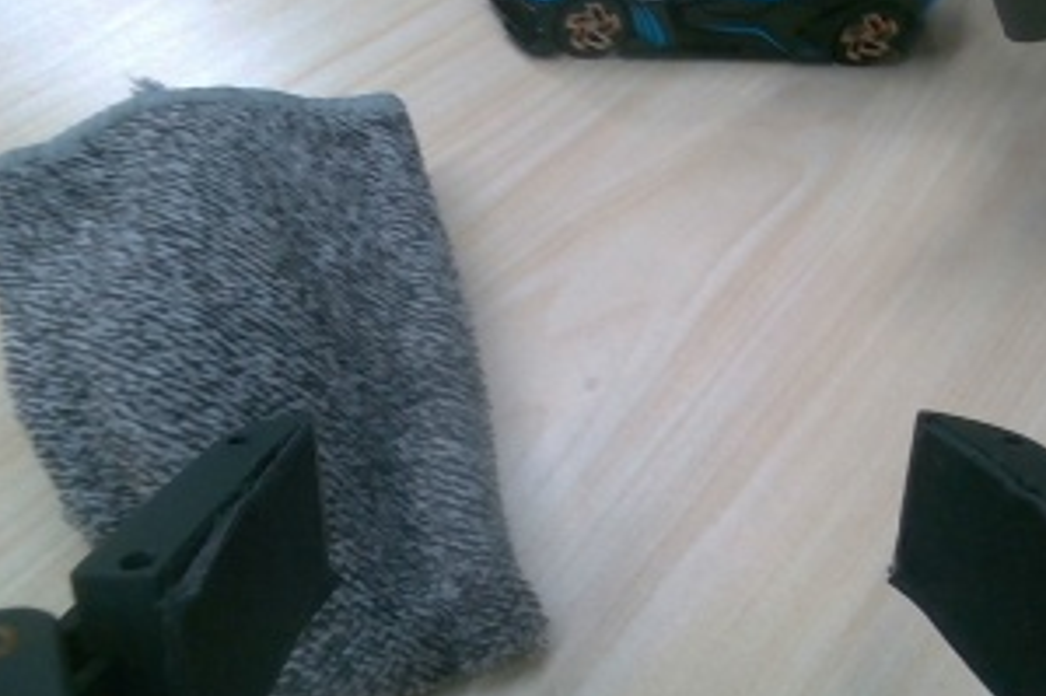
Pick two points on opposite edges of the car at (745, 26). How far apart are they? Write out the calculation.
Real size ≈ 13.0 cm
Endpoints: (505, 26), (918, 26)
Size in pixels = 918 - 505 = 413 px
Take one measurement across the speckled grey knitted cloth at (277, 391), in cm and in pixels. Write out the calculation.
Real size ≈ 8.7 cm
Endpoints: (42, 458), (469, 337)
Size in pixels = √((469 - 42)² + (458 - 337)²) = 444 px
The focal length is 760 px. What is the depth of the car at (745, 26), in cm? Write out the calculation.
Distance = focal length × real size / size in pixels = 760 × 13.0 / 413 = 23.9 cm
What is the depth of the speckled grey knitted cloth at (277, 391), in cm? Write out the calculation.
Distance = focal length × real size / size in pixels = 760 × 8.7 / 444 = 14.9 cm
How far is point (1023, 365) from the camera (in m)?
0.20
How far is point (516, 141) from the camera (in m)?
0.23
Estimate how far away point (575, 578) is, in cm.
16.8
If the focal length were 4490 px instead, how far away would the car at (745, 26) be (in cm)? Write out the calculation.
Distance = focal length × real size / size in pixels = 4490 × 13.0 / 413 = 141.3 cm
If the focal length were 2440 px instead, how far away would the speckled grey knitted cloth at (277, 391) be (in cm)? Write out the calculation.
Distance = focal length × real size / size in pixels = 2440 × 8.7 / 444 = 47.8 cm
